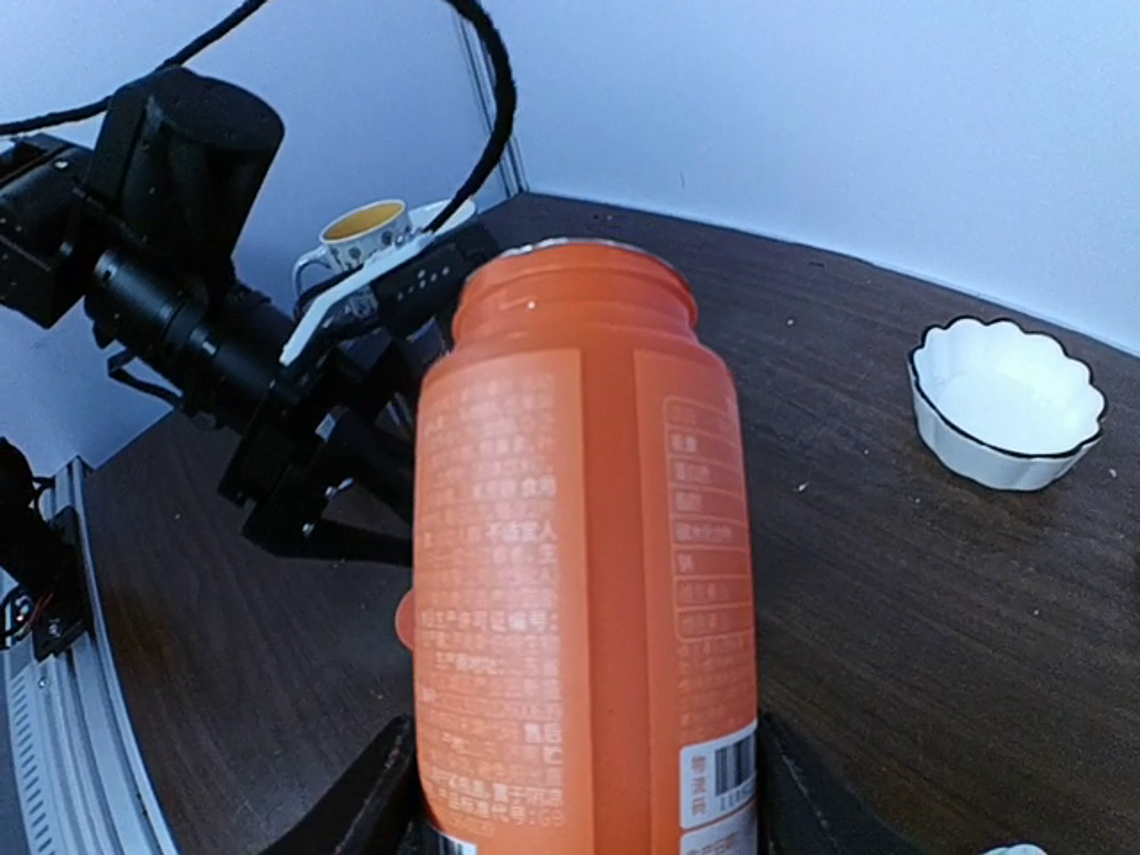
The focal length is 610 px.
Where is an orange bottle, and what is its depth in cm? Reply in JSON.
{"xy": [583, 606], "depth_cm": 6.7}
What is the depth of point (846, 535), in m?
0.314
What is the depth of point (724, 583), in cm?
7.4
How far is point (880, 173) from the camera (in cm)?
48.8
